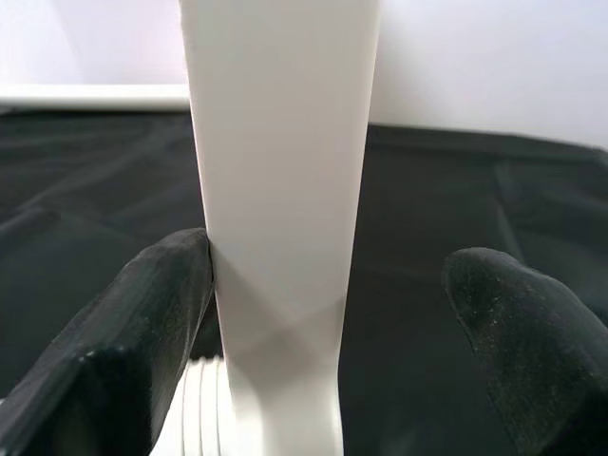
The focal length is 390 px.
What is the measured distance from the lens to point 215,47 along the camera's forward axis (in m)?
0.071

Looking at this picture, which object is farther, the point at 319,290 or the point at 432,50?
the point at 432,50

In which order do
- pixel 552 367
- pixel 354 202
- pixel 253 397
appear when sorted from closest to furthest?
pixel 552 367
pixel 354 202
pixel 253 397

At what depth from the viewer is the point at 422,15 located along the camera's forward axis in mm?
451

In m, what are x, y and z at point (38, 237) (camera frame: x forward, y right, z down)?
(0.289, -0.202, 0.012)

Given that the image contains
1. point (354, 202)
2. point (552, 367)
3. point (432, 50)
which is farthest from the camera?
point (432, 50)

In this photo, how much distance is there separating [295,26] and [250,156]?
0.026m

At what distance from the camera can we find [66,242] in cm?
28.3

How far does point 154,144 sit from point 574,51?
1.609 ft

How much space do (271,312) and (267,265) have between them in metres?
0.014

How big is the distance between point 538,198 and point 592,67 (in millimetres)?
196

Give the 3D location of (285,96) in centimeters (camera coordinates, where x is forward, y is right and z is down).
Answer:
(7.6, -0.4, -2.5)

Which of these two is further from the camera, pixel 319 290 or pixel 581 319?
pixel 319 290

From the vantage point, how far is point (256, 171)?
8.3cm

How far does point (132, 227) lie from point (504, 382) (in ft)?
0.944

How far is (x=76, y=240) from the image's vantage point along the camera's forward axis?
285 mm

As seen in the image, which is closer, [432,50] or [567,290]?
[567,290]

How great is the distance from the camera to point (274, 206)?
0.086 m

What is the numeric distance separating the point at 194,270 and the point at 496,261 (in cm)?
6.6

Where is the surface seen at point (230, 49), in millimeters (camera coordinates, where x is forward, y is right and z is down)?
(72, -14, -32)

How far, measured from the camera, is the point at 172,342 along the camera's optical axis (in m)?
0.068

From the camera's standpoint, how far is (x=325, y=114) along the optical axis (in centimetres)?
7.8

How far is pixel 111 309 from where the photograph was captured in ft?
0.201
